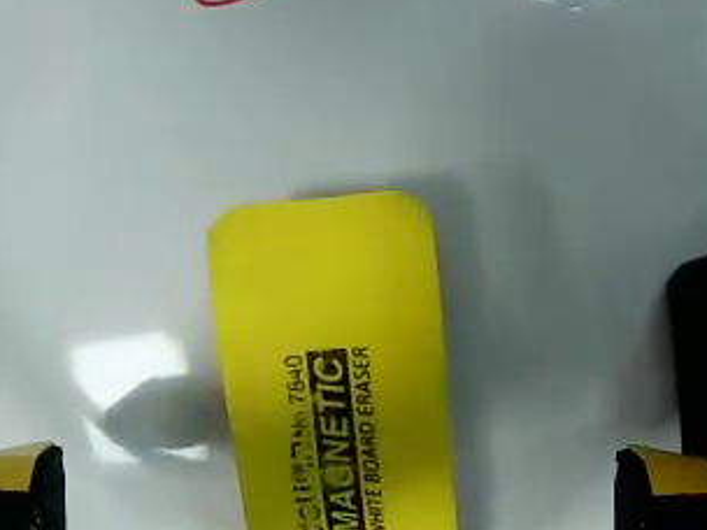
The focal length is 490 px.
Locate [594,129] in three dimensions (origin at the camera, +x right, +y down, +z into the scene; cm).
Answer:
(7.3, -4.1, 13.2)

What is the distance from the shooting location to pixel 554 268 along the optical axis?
0.428ft

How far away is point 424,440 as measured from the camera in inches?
3.97

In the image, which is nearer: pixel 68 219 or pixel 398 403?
pixel 398 403

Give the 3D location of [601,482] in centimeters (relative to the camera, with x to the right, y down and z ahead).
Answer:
(7.7, 6.8, 12.8)

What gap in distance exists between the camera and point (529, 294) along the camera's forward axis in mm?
130

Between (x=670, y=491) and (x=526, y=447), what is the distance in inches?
2.50

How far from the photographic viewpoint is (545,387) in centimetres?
12.9

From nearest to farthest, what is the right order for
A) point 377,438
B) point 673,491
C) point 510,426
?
1. point 673,491
2. point 377,438
3. point 510,426

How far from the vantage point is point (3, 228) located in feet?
0.423

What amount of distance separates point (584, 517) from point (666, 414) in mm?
41

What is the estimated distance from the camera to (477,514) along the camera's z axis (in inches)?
5.02

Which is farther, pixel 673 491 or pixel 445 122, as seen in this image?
pixel 445 122

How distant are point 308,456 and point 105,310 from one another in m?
0.073

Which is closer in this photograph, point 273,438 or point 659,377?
point 273,438

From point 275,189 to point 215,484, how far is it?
0.086 m

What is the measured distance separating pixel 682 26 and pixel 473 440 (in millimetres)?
161

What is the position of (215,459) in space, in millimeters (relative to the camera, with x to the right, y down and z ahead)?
(-39, 55, 127)

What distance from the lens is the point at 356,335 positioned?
0.334ft

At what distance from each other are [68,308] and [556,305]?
0.466 ft

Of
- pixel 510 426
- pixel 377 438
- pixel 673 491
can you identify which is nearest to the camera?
pixel 673 491

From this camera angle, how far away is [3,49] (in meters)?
0.131

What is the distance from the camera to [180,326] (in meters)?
0.128
